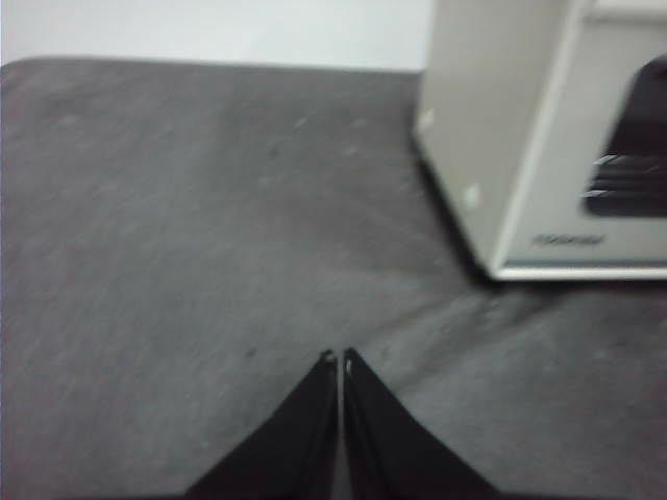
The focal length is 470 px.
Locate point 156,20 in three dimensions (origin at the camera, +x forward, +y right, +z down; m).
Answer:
(0.617, -0.240, -0.299)

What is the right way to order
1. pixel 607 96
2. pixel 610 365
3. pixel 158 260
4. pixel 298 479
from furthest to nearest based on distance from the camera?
pixel 158 260
pixel 610 365
pixel 607 96
pixel 298 479

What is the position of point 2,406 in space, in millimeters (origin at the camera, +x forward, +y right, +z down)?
(224, -161, 74)

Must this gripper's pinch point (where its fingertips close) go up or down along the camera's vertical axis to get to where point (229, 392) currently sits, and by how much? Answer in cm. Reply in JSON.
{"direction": "down", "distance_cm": 4.2}

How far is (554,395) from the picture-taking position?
24.8 centimetres

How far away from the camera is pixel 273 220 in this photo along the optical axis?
0.361m

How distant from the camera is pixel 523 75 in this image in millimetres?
229

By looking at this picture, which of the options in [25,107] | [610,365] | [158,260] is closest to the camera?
[610,365]

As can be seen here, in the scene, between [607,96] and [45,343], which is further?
[45,343]

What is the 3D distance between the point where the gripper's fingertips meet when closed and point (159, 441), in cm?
13.7

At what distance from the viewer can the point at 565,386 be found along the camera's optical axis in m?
0.253

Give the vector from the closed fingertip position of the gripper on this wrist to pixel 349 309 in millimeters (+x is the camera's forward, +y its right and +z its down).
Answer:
(166, 4, 7)

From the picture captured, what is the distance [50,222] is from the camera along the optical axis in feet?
1.119

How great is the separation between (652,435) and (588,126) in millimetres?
154

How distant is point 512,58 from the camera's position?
0.241 m

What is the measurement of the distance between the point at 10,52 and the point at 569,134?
71.0 centimetres

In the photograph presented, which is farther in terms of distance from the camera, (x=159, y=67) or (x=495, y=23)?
(x=159, y=67)

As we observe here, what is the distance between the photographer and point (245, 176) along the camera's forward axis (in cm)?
41.1

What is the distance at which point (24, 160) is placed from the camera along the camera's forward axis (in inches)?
16.01

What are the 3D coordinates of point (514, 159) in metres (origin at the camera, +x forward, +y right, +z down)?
(0.241, 0.087, -0.046)

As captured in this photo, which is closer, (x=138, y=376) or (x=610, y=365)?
(x=138, y=376)

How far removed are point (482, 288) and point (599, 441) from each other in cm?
11.2

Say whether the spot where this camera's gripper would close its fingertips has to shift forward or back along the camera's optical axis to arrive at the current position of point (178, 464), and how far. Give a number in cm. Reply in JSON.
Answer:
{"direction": "forward", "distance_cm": 8.4}

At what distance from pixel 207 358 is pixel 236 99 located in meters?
0.381

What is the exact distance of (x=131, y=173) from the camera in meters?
0.401

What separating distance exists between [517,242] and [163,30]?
1.859 feet

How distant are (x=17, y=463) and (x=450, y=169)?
11.71 inches
